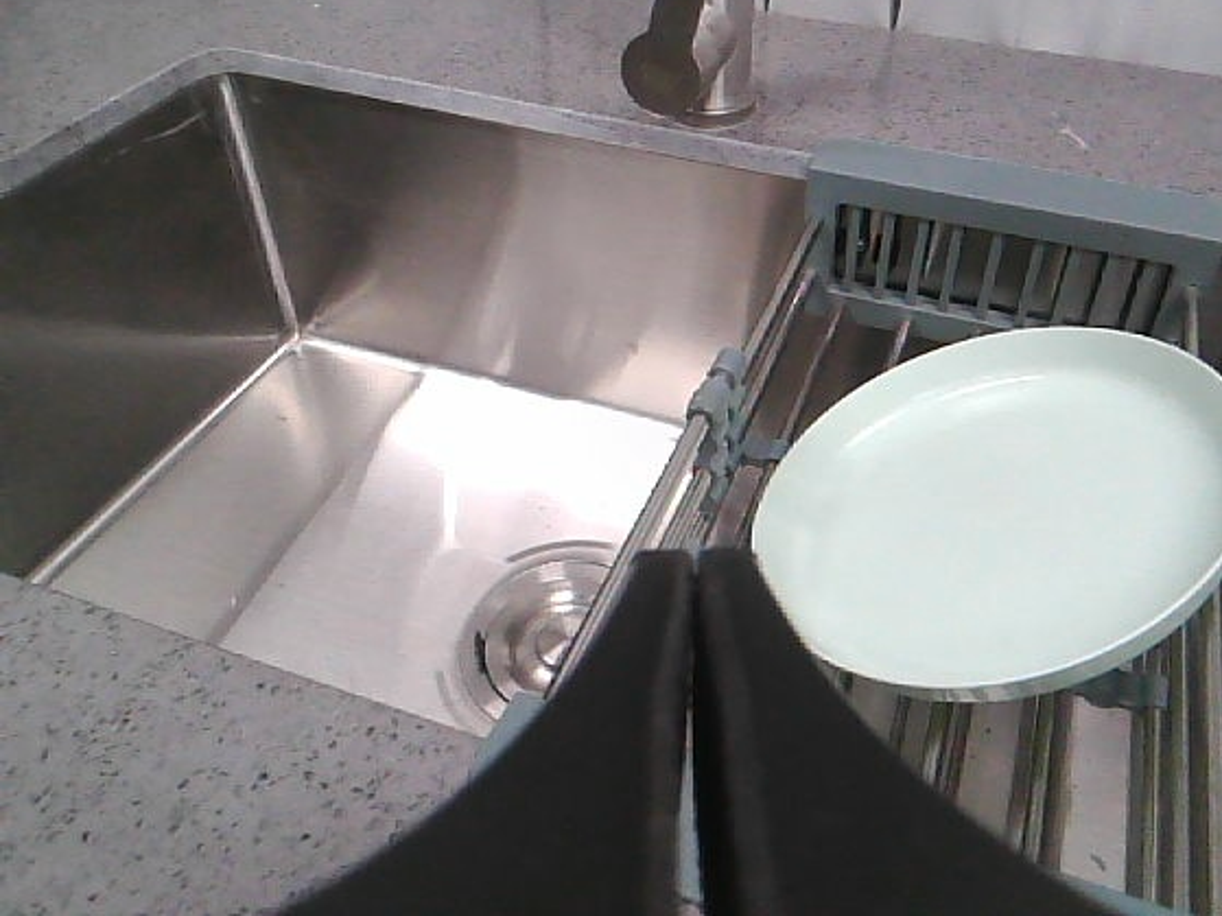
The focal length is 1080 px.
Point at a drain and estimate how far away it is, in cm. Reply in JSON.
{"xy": [521, 626], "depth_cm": 57.4}
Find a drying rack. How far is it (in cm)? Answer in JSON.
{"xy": [925, 250], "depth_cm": 53.7}
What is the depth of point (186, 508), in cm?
63.1
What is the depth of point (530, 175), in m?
0.610
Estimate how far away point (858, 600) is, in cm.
39.8
